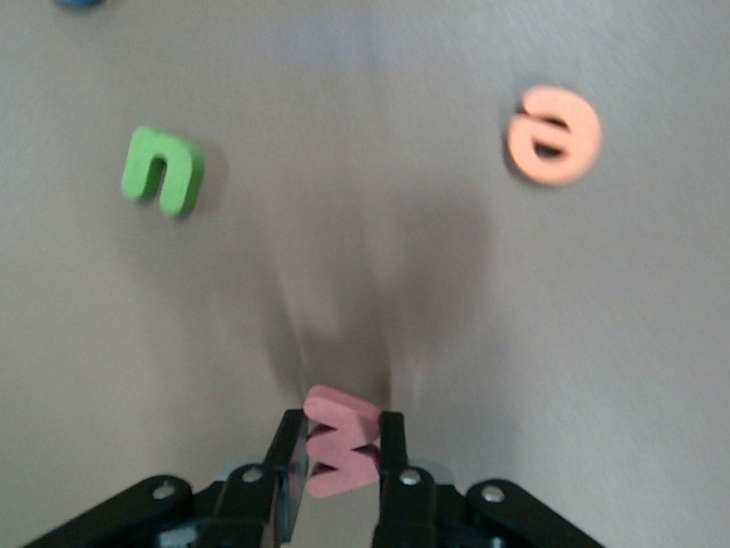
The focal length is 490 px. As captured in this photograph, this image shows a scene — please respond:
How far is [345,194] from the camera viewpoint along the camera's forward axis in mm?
160

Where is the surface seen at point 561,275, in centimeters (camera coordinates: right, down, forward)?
(6.3, 0.0, 15.4)

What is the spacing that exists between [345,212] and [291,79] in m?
0.046

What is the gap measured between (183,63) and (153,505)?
0.131 m

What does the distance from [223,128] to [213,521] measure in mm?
119

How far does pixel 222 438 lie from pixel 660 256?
16.7cm

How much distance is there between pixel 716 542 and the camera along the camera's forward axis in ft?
0.540

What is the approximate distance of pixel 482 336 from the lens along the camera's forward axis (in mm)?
162

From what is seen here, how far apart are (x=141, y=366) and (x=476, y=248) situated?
5.23 inches

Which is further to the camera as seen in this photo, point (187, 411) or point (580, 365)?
point (187, 411)

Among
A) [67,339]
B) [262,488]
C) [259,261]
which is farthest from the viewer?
[67,339]

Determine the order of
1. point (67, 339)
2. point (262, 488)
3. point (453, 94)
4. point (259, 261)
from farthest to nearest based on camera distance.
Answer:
1. point (67, 339)
2. point (259, 261)
3. point (453, 94)
4. point (262, 488)

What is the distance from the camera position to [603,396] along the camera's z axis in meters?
0.160

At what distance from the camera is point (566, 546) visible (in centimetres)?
9.2

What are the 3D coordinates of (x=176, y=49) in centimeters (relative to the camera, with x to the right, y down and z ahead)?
(-6.2, -7.4, 15.8)

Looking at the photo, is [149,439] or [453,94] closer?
[453,94]

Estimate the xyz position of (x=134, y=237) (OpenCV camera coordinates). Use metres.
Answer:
(-0.083, -0.013, 0.176)

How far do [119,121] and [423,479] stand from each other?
150 mm

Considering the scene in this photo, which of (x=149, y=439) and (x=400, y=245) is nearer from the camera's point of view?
(x=400, y=245)

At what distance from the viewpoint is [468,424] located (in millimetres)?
170

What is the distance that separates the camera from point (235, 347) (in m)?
0.179

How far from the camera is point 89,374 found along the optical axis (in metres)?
0.192

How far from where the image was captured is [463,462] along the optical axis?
174 mm
